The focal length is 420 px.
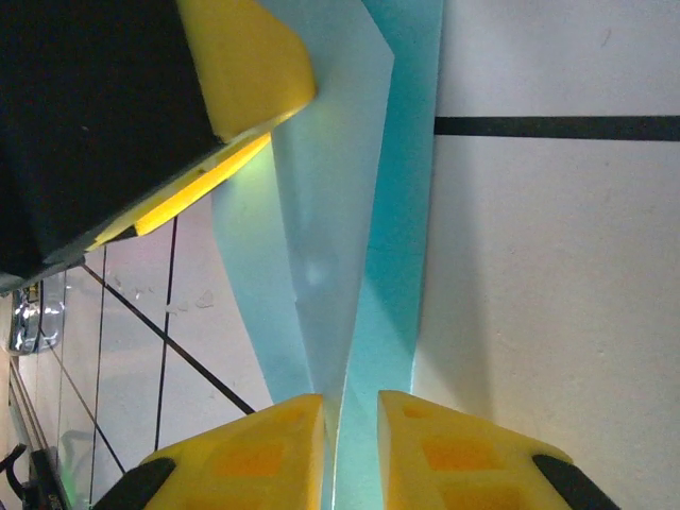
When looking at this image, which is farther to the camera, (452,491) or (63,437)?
(63,437)

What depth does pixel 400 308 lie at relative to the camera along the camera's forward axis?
0.101m

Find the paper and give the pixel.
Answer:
(371, 268)

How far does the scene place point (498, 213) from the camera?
85 mm

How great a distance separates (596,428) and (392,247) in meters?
0.054

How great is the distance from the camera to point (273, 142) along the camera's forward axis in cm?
12.6

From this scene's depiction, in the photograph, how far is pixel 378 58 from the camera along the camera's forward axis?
10.1 cm

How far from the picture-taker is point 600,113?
7.2cm

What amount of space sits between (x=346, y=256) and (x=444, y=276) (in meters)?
0.028

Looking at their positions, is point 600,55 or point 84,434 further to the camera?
point 84,434

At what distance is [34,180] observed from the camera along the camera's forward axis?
67mm

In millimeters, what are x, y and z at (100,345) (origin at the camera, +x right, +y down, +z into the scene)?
(-160, 58, 278)

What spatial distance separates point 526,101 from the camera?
8.0 cm

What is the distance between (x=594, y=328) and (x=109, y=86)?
3.64 inches

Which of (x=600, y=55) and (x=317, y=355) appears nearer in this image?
(x=600, y=55)

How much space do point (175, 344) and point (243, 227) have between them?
8.0 centimetres

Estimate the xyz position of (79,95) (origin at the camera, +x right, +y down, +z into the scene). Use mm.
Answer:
(-42, -27, 67)

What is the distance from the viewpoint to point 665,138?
0.215 ft
